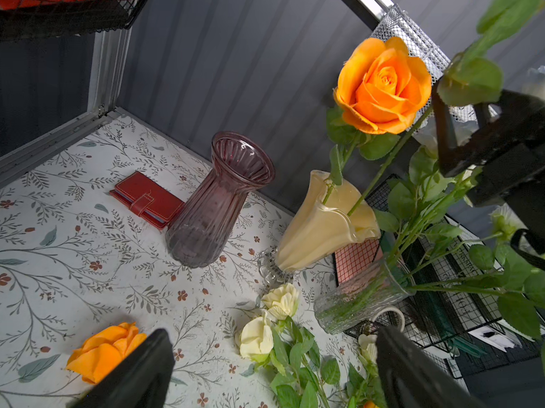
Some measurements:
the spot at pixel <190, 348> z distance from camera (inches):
13.3
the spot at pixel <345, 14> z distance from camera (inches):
17.5
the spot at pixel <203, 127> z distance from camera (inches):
23.8
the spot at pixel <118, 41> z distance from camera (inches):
19.5
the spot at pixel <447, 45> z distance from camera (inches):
17.8
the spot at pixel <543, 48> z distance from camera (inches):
17.2
